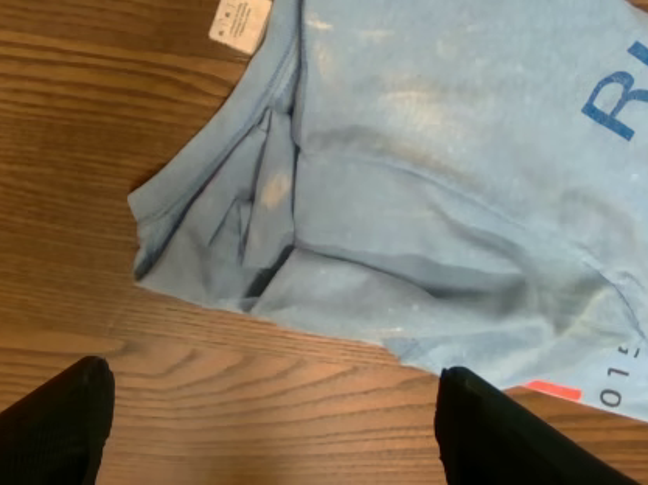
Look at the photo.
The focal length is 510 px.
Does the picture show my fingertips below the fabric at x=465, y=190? Yes.
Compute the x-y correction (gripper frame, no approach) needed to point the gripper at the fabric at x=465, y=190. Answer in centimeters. To center the fabric at x=465, y=190 on the tool axis, the gripper moves 9.8 cm right and 3.7 cm down.
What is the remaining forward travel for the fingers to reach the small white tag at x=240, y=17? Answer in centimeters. 18.4 cm ahead.
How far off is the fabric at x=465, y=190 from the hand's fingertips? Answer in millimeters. 201 mm from the fingertips.
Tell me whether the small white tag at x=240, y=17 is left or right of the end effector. Should be left.
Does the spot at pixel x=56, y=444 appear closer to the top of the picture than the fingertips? No.
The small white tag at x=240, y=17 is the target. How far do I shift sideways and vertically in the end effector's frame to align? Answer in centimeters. It's 1.8 cm left and 4.7 cm up in the gripper's frame.
